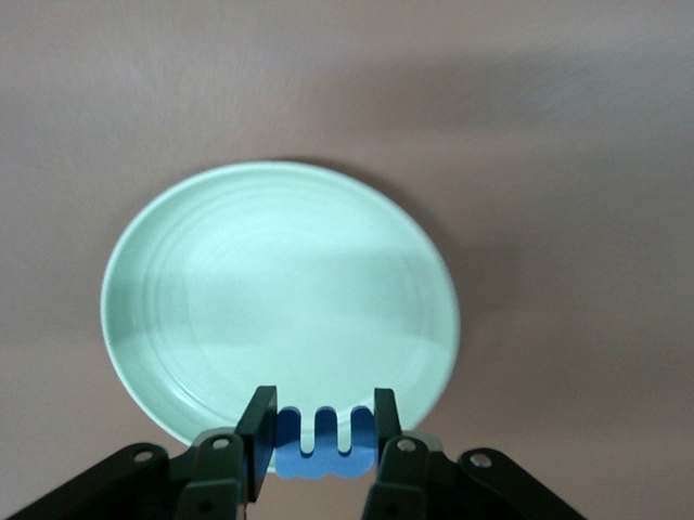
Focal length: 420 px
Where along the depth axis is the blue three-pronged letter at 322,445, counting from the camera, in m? The camera is 0.154 metres from the blue three-pronged letter at 322,445.
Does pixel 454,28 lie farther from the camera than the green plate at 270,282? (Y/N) N
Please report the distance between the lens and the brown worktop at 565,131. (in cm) Its depth is about 22.1 centimetres.
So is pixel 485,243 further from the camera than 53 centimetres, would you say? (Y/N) N
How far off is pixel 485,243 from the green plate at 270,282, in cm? They're about 12.7 centimetres apart.
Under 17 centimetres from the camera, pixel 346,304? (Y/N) N
